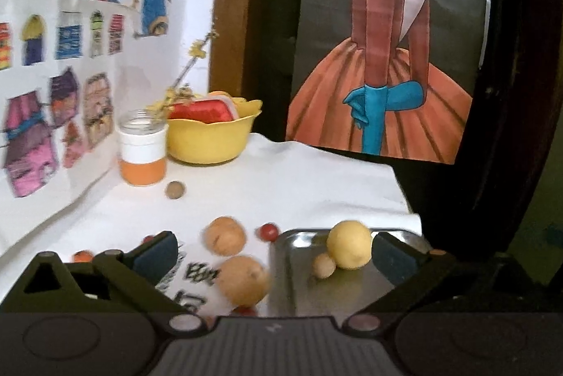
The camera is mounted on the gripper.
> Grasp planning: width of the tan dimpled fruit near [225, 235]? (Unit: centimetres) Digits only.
4.6
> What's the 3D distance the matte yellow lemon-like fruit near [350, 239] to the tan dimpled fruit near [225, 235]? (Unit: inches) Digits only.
5.4
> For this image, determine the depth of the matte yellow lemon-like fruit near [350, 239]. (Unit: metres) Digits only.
0.315
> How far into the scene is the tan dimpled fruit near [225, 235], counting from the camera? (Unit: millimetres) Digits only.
325
